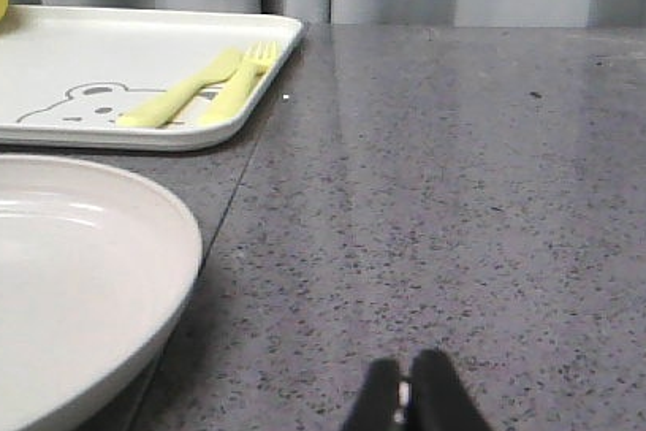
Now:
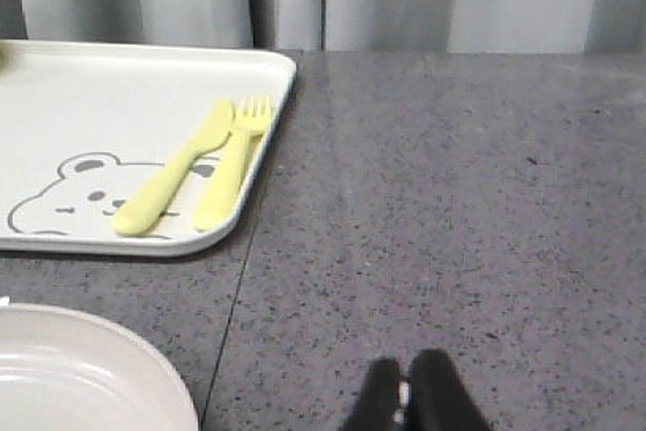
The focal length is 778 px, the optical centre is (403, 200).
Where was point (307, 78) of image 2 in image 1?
[313, 41]
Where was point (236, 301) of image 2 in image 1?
[240, 183]
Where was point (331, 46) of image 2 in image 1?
[338, 20]
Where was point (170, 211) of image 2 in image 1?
[175, 121]
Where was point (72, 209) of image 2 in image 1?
[79, 118]
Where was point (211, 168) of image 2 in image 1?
[216, 93]
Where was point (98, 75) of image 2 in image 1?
[110, 34]
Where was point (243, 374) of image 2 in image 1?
[245, 231]
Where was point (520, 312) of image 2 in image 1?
[524, 193]
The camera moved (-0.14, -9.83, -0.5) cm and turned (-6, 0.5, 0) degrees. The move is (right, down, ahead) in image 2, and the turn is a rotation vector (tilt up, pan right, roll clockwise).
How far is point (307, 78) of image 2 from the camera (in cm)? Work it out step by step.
Match in image 1: (313, 41)
Lens distortion: small
With the camera's turn undone = (313, 41) rotated by (6, -0.5, 0) degrees = (304, -46)
Shift in y = -46 - 78 = -124 px
Pixels from centre = -46 - 200 = -246 px
Depth = (focal length * move down - pixels from centre * move ahead) / shift = (778 * (-9.83) - (-246) * (-0.5)) / (-124) = (-7647.74 - 123) / (-124) = -7770.74 / (-124) = 62.7 cm
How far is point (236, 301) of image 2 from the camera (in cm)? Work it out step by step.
Match in image 1: (240, 183)
Lens distortion: small
With the camera's turn undone = (240, 183) rotated by (6, -0.5, 0) degrees = (232, 101)
Shift in y = 101 - 301 = -200 px
Pixels from centre = 101 - 200 = -99 px
Depth = (focal length * move down - pixels from centre * move ahead) / shift = (778 * (-9.83) - (-99) * (-0.5)) / (-200) = (-7647.74 - 49.5) / (-200) = -7697.24 / (-200) = 38.5 cm
